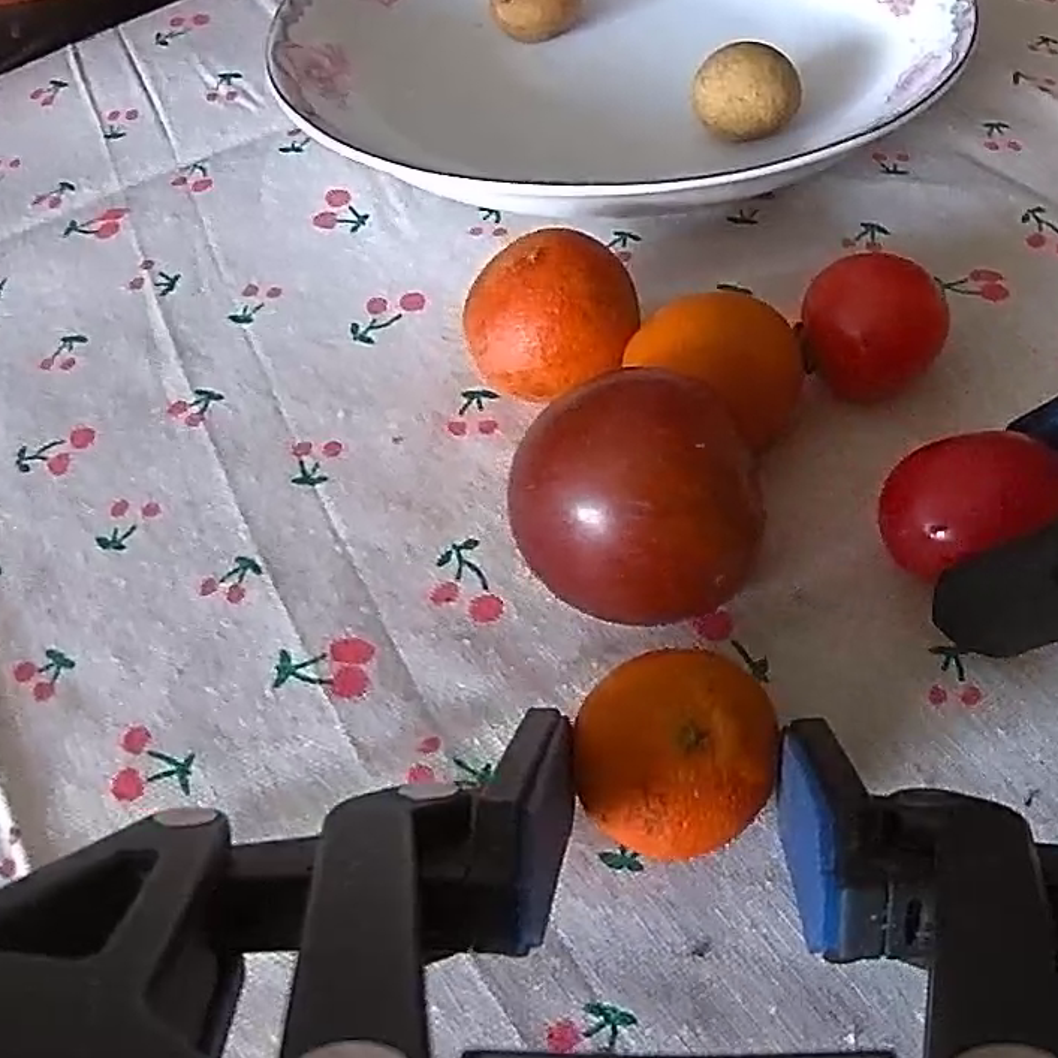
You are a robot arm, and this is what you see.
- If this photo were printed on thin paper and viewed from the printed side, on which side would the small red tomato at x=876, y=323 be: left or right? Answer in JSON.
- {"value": "right"}
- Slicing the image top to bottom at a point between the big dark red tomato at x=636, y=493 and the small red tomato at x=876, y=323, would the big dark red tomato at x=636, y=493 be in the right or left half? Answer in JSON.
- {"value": "left"}
